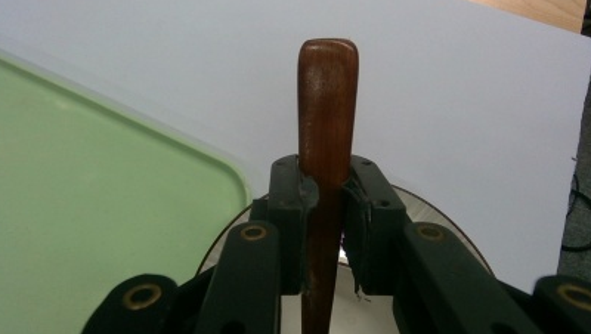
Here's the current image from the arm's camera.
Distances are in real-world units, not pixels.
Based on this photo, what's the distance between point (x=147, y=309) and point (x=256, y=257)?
0.021 m

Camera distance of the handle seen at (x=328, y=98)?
0.080 m

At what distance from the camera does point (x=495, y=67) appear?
0.270 m

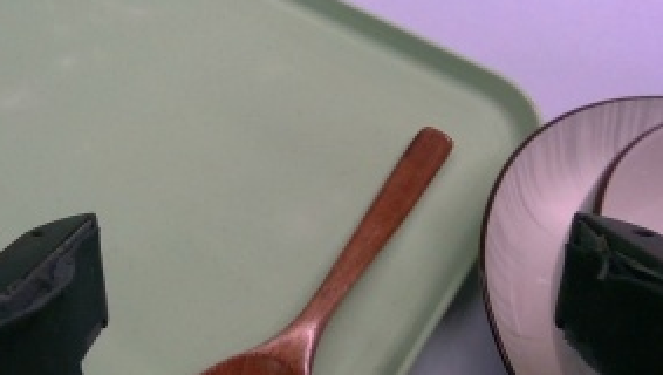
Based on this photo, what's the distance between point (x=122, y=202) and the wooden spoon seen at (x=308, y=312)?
0.087 m

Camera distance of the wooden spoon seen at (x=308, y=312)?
0.164 m

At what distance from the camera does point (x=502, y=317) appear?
0.150 m

